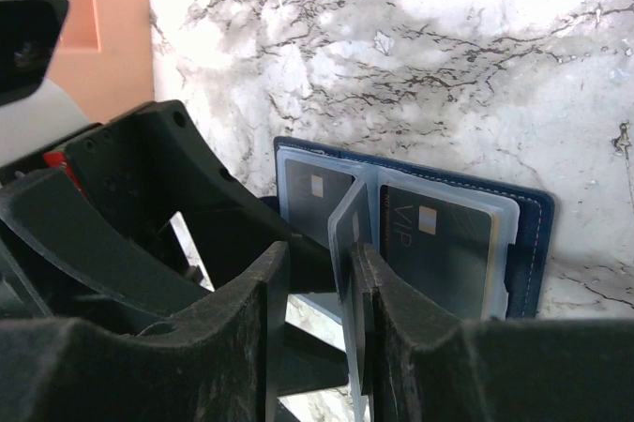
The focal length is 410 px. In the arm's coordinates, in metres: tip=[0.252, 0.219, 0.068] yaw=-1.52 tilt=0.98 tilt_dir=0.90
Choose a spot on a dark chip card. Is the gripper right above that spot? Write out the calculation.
Dark chip card: at (437, 233)
Spot straight below the gripper: (338, 243)
Gap right in the picture: about 0.016 m
Gap up in the picture: about -0.002 m
Picture right, in the arm's axes = (cos(yaw), sin(yaw)) = (cos(-1.52), sin(-1.52)) = (0.051, -0.999)
Picture up, in the arm's axes = (-sin(yaw), cos(yaw)) = (0.999, 0.051)
Move = gap right * picture right + gap up * picture up = 0.016 * (0.051, -0.999) + (-0.002) * (0.999, 0.051) = (-0.001, -0.016) m
Target = tip + move = (0.252, 0.219) + (-0.001, -0.016) = (0.251, 0.203) m
Distance to move = sqrt((-0.001)^2 + (-0.016)^2) = 0.016 m
Lined up (within 0.02 m)? 0.016 < 0.02, so yes
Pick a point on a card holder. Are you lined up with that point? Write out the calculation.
Card holder: at (525, 263)
Spot straight below the gripper: (338, 243)
Gap right in the picture: about 0.051 m
Gap up in the picture: about -0.005 m
Picture right, in the arm's axes = (cos(yaw), sin(yaw)) = (cos(-1.52), sin(-1.52)) = (0.051, -0.999)
Picture up, in the arm's axes = (-sin(yaw), cos(yaw)) = (0.999, 0.051)
Move = gap right * picture right + gap up * picture up = 0.051 * (0.051, -0.999) + (-0.005) * (0.999, 0.051) = (-0.002, -0.051) m
Target = tip + move = (0.252, 0.219) + (-0.002, -0.051) = (0.250, 0.168) m
Distance to move = sqrt((-0.002)^2 + (-0.051)^2) = 0.051 m
Lined up (within 0.02 m)? 0.051 >= 0.02, so no
